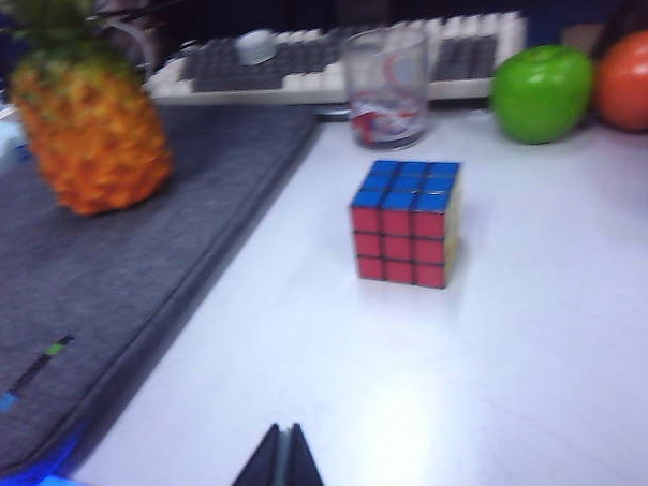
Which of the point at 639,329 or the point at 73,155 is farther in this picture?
the point at 73,155

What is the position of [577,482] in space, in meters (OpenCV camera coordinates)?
(0.103, 0.098, 0.198)

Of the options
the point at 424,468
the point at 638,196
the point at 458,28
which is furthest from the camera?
the point at 458,28

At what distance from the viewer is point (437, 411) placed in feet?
0.767

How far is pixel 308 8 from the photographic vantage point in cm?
64.7

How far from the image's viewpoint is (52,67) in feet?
1.085

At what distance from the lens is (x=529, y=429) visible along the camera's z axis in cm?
21.9

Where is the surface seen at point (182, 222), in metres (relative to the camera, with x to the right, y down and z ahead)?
(-0.105, -0.015, 0.366)

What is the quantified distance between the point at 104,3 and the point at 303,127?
13.21 inches

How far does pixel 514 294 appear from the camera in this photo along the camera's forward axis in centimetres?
28.6

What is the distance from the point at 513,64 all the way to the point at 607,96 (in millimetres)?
79

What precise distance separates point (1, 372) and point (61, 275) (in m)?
0.085

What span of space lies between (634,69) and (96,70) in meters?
0.400

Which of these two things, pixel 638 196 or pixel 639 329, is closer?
pixel 639 329

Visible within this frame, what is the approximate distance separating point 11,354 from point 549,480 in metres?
0.276

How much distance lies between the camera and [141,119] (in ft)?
1.212

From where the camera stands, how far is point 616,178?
0.363m

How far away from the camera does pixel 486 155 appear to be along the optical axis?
42.0cm

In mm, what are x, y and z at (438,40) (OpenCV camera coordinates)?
(124, -219, 528)

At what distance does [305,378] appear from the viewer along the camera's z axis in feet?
0.857

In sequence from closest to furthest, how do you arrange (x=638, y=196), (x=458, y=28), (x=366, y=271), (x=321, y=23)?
(x=366, y=271), (x=638, y=196), (x=458, y=28), (x=321, y=23)

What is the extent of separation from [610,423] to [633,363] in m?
0.039

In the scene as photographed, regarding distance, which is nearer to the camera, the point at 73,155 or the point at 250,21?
the point at 73,155
